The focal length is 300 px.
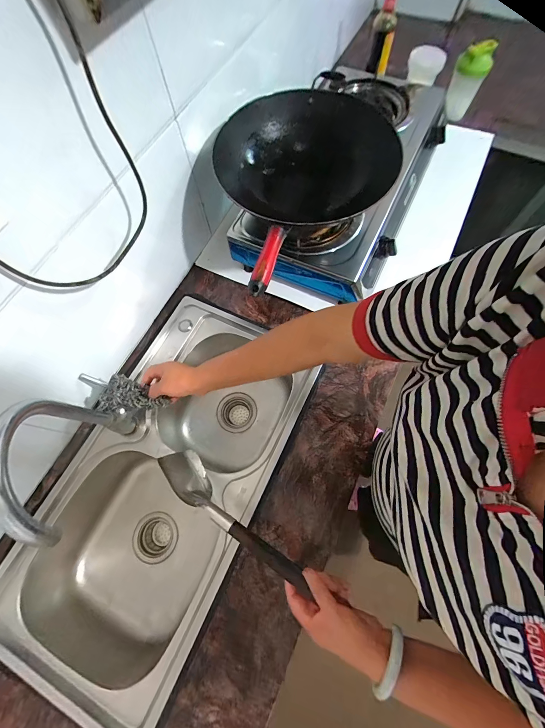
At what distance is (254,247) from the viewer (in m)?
0.688

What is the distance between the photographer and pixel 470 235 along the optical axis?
1.102 meters

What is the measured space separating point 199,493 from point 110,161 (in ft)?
1.827

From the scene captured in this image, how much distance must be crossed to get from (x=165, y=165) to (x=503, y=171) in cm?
99.6

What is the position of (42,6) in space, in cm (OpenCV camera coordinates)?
(-25.6, -39.7, 33.3)

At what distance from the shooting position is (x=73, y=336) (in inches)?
23.60

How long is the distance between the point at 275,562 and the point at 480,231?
1.265m

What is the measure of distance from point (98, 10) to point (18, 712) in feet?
3.210

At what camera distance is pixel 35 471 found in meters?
0.587

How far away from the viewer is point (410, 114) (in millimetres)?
785

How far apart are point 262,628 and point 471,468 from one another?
1.620ft

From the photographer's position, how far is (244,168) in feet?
2.023

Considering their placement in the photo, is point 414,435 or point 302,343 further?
point 302,343

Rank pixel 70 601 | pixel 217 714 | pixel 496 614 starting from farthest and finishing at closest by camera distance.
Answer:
pixel 70 601 → pixel 217 714 → pixel 496 614

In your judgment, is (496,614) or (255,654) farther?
(255,654)

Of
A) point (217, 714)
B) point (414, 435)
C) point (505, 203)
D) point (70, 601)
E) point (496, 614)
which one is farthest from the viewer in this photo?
point (505, 203)

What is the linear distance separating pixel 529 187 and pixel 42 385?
1.469 metres

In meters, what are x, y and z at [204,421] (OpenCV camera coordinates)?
(-0.181, 0.153, 0.798)

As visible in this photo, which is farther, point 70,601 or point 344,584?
point 70,601

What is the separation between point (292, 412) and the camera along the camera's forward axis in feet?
2.134

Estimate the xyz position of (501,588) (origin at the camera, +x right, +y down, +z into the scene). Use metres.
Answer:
(0.166, 0.162, 0.217)

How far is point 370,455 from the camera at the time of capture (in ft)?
1.993

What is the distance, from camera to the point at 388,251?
0.684 meters
